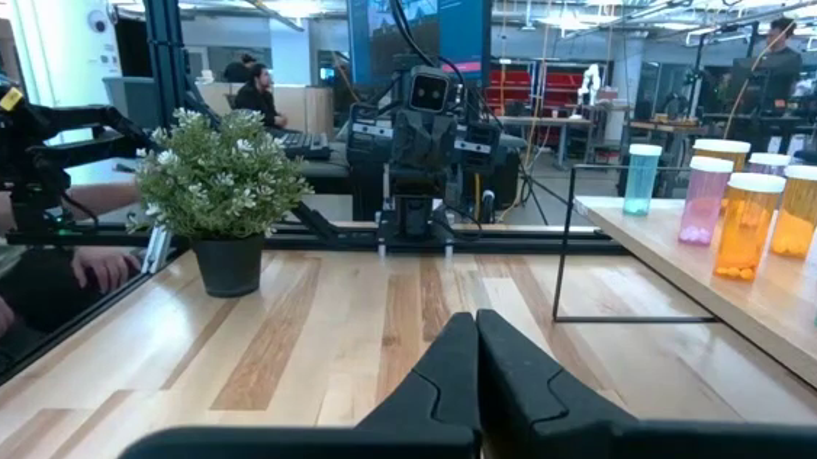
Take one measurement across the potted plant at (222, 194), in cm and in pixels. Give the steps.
True size: about 15.4 cm
Edges: (175, 233), (281, 147)
Size in pixels = sqrt((281 - 175)^2 + (233 - 147)^2) = 136 px
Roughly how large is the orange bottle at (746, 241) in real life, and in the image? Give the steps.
True size: about 6.2 cm
Edges: (740, 280), (758, 174)
Size in pixels = sqrt((758 - 740)^2 + (280 - 174)^2) = 108 px
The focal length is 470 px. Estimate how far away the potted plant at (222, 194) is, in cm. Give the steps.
Distance = focal length * true size / size in pixels = 470 * 15.4 / 136 = 53.2 cm
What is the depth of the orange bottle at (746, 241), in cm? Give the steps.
Distance = focal length * true size / size in pixels = 470 * 6.2 / 108 = 27.0 cm
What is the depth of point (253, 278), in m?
0.594
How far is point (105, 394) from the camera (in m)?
0.393
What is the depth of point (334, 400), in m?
0.396
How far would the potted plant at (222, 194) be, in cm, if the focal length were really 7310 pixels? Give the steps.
Distance = focal length * true size / size in pixels = 7310 * 15.4 / 136 = 827.8 cm
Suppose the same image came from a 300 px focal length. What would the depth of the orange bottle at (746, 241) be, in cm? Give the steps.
Distance = focal length * true size / size in pixels = 300 * 6.2 / 108 = 17.2 cm
